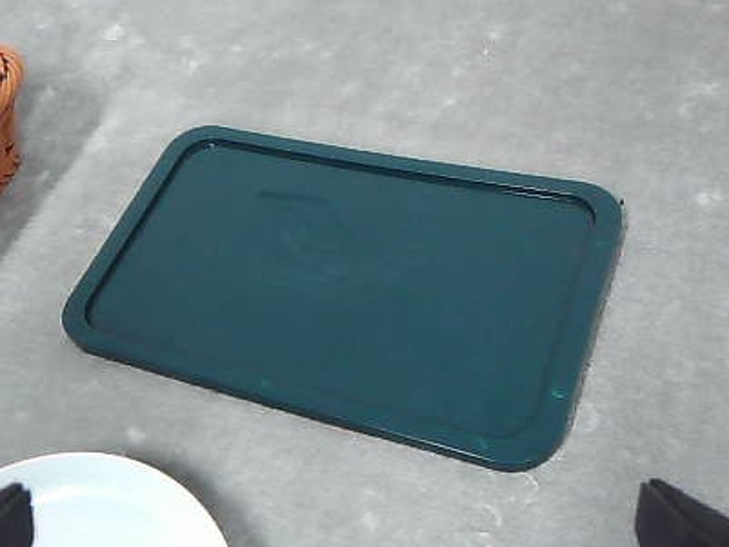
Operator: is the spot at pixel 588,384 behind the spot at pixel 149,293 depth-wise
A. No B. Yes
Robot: A
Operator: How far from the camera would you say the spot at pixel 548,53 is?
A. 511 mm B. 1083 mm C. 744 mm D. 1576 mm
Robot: A
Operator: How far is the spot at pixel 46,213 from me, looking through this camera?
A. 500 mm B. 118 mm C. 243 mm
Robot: A
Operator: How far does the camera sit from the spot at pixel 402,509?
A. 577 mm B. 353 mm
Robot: B
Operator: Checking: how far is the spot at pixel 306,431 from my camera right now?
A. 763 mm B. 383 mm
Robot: B
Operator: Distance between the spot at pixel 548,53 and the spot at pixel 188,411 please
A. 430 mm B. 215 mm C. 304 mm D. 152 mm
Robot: C
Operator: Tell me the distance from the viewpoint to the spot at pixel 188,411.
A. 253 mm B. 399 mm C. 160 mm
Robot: B
